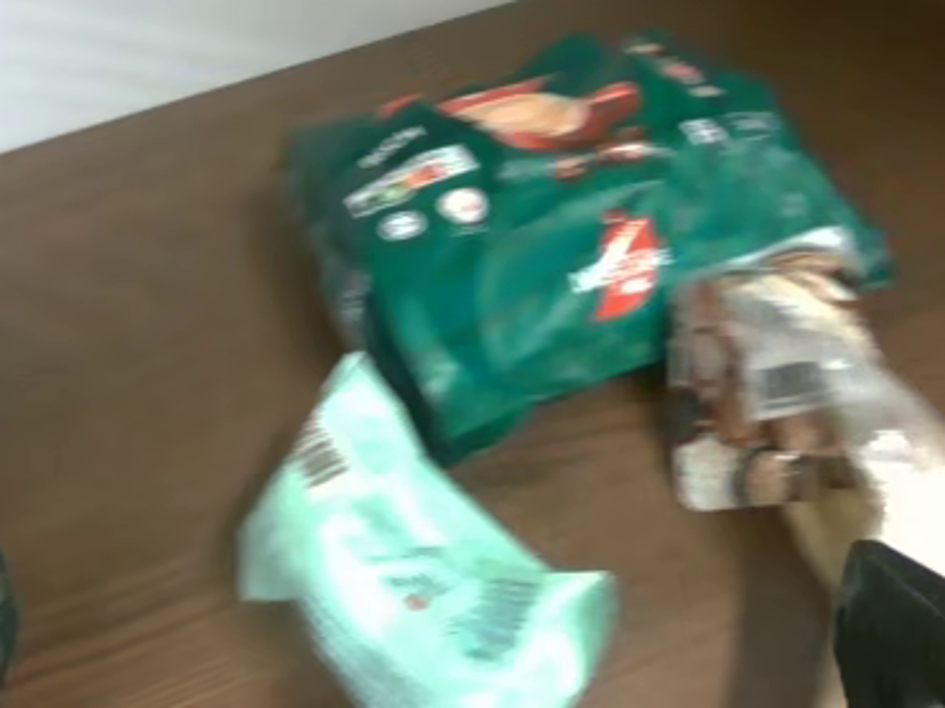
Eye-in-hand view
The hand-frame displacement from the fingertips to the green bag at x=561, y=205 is 4.9 centimeters to the right, 3.3 centimeters down and 22.1 centimeters forward.
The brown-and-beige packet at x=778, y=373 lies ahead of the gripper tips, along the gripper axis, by 16.2 centimeters.
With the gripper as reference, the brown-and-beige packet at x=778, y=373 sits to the right.
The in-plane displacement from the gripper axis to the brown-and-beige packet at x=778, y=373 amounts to 11.4 centimeters to the right and 7.0 centimeters down.
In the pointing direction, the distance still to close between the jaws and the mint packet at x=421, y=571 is 10.8 centimeters.
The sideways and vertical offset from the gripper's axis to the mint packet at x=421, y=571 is 0.2 centimeters to the left and 10.3 centimeters down.
